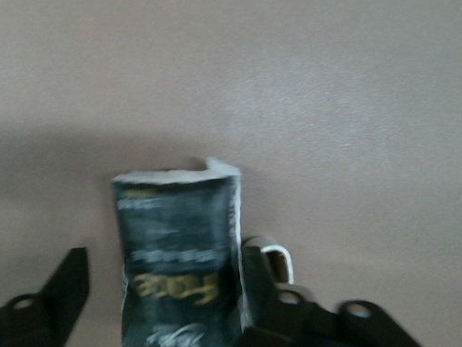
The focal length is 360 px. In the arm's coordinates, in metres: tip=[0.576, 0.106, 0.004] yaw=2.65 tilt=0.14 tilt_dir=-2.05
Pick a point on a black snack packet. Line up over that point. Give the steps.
Black snack packet: pixel (183, 304)
Spot straight below the gripper: (165, 261)
Offset right in the image ≈ 0.008 m
Offset up in the image ≈ -0.011 m
Image right, in the arm's axes = (cos(yaw), sin(yaw)) = (cos(2.65), sin(2.65)) = (-0.882, 0.472)
Image up, in the arm's axes = (-sin(yaw), cos(yaw)) = (-0.472, -0.882)
Move = offset right · image right + offset up · image up = 0.008 · (-0.882, 0.472) + (-0.011) · (-0.472, -0.882) = (-0.002, 0.013) m
Goal = tip + move = (0.576, 0.106) + (-0.002, 0.013) = (0.574, 0.119) m
Length of the move = √((-0.002)² + 0.013²) = 0.013 m
Lined up before the move (within 0.02 m)? 0.013 < 0.02, so yes
